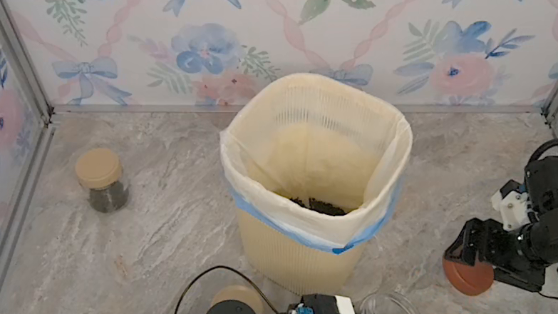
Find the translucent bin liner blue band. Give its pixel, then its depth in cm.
(317, 168), 99.7 cm
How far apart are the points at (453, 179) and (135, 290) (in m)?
0.68
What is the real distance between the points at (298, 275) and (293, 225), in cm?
25.5
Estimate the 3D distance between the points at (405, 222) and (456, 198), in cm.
12.8
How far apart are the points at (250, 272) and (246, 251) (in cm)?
3.8
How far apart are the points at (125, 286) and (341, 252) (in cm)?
43.3
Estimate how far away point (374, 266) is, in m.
0.98
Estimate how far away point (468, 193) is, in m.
1.09
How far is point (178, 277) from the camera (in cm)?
96.9
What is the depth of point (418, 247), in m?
1.01
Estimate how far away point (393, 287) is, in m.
0.96
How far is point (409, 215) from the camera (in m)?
1.06
